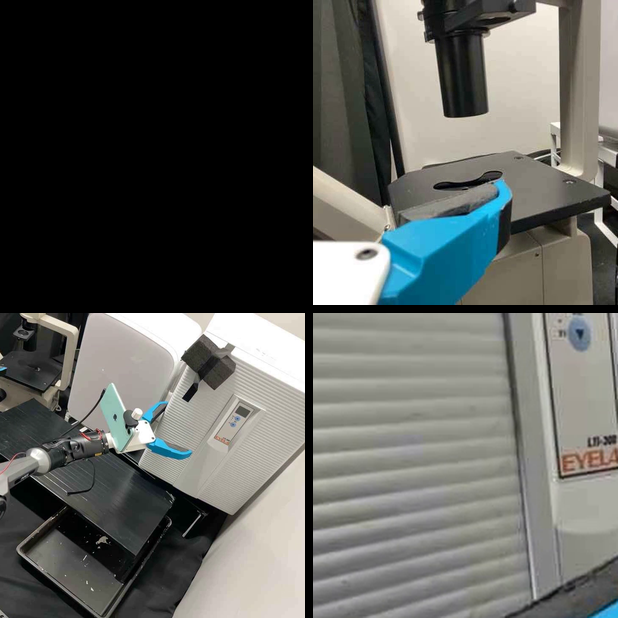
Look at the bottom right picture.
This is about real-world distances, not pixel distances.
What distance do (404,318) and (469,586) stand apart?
0.054m

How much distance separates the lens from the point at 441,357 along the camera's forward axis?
132 mm

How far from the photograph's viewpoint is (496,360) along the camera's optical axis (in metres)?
0.137

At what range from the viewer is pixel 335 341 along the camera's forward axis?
0.405 feet

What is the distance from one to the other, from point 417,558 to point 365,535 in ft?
0.037

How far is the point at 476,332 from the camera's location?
13.5cm

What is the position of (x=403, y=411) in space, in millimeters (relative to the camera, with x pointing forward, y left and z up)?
(128, 12, 10)

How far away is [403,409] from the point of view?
12.8 cm

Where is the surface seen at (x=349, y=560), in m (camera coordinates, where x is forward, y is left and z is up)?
(0.124, 0.021, -0.017)

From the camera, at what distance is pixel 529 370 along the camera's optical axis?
14.0 cm

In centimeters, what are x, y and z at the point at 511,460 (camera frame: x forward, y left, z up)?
(13.8, -1.0, 0.1)

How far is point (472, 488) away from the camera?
134 millimetres

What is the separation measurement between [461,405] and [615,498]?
0.043 metres

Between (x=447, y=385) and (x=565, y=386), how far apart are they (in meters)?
0.028

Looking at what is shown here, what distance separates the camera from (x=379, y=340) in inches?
4.99

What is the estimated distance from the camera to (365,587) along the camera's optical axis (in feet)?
0.411

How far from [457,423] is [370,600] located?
38 mm
